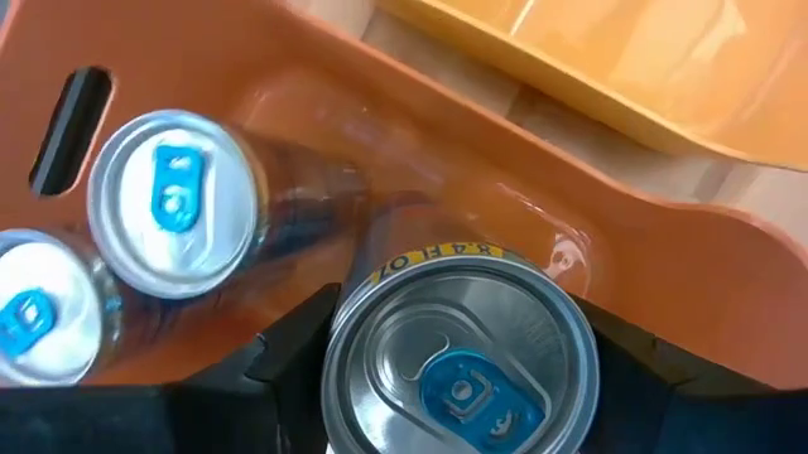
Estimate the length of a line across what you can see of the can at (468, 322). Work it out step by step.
True size ~ 4.7 cm
Edge pixels: (333, 324), (587, 322)
Size in the image = sqrt((587 - 333)**2 + (324 - 322)**2) = 254 px
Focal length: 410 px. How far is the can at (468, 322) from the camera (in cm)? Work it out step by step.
Depth = focal length * true size / size in the image = 410 * 4.7 / 254 = 7.6 cm
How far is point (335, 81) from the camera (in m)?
0.221
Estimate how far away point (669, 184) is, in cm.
22.0
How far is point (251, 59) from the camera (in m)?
0.209
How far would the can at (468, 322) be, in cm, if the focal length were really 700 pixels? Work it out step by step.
Depth = focal length * true size / size in the image = 700 * 4.7 / 254 = 13.0 cm
